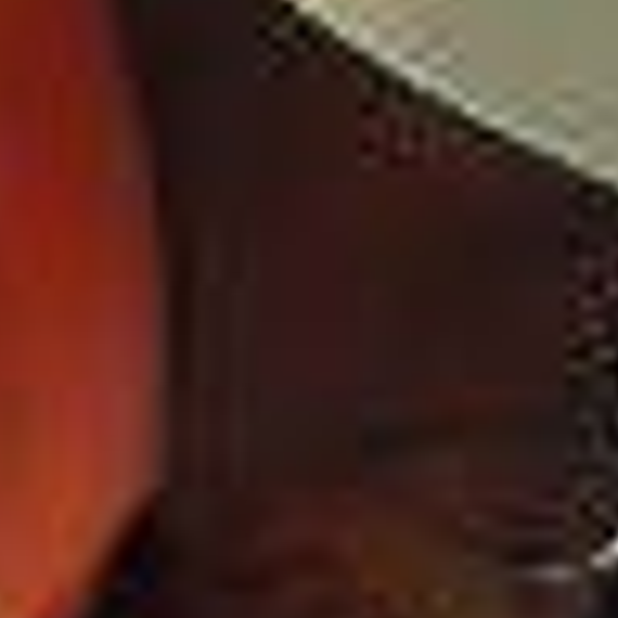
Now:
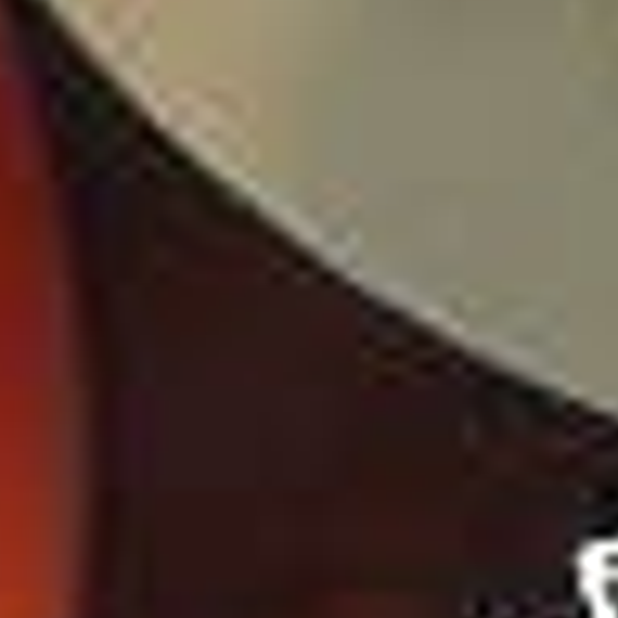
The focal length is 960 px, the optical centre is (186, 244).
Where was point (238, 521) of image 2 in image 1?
[313, 380]
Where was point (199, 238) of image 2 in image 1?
[269, 95]
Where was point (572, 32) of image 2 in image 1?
out of view
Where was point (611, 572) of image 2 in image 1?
out of view
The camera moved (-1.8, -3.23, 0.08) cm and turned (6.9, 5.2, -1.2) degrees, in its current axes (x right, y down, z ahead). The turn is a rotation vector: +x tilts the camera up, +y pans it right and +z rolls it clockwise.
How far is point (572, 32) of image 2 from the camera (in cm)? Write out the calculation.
Match in image 1: out of view, so can't triangulate
Depth ≈ 28.8 cm
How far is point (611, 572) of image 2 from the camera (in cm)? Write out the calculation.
Match in image 1: out of view, so can't triangulate
Depth ≈ 38.1 cm
